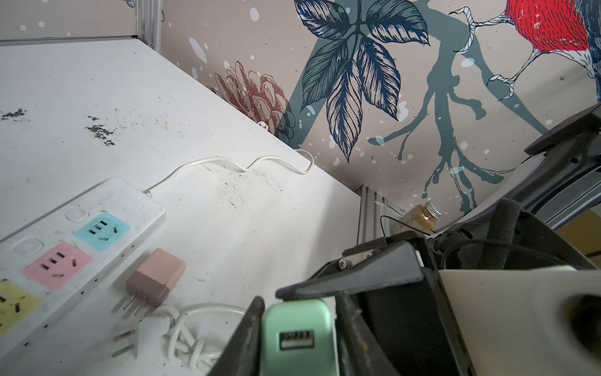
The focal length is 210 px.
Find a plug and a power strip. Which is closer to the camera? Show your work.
Plug: pixel (151, 282), depth ≈ 22.8 cm
Power strip: pixel (59, 255), depth ≈ 20.2 cm
Compare the depths: 20.2 < 22.8
Closer to the camera: power strip
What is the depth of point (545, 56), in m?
0.372
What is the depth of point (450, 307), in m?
0.121
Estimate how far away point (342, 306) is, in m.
0.083
